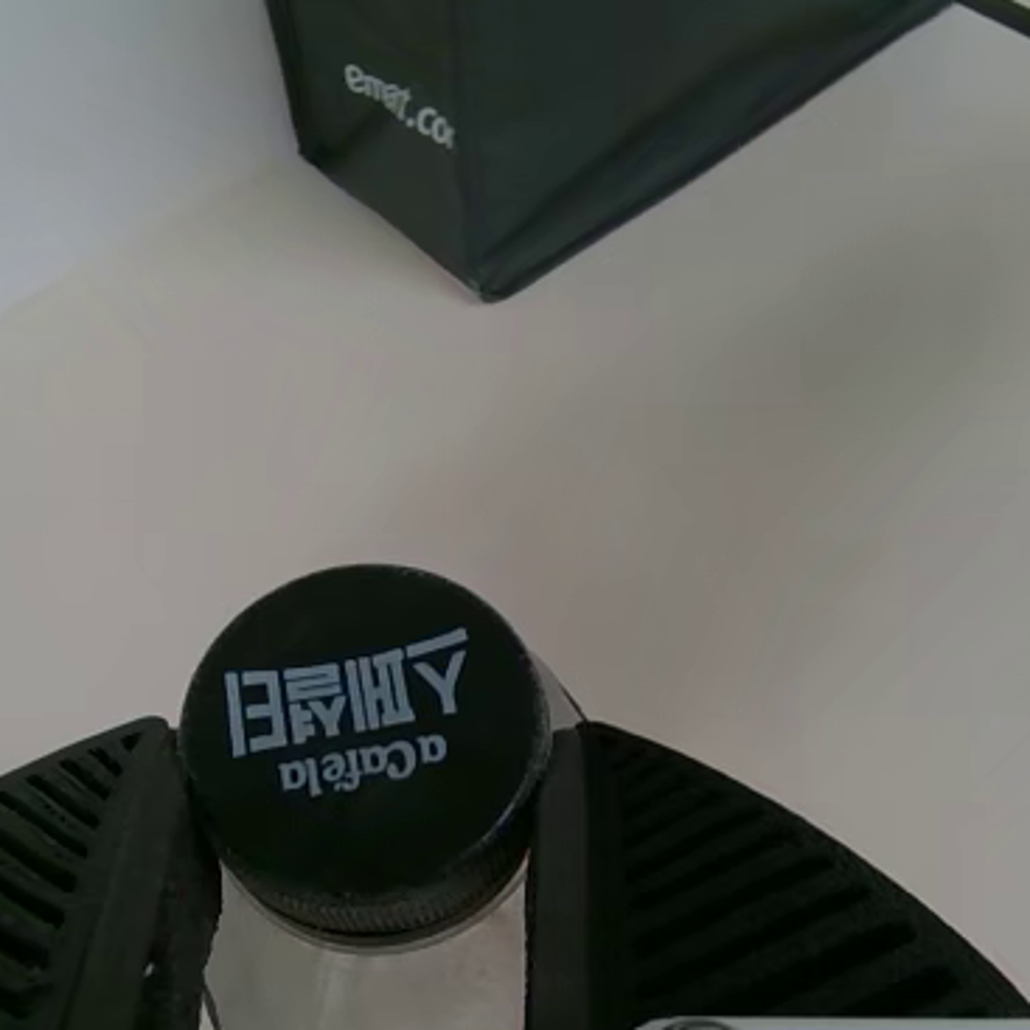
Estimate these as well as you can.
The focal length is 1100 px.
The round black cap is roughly 39 millimetres across.
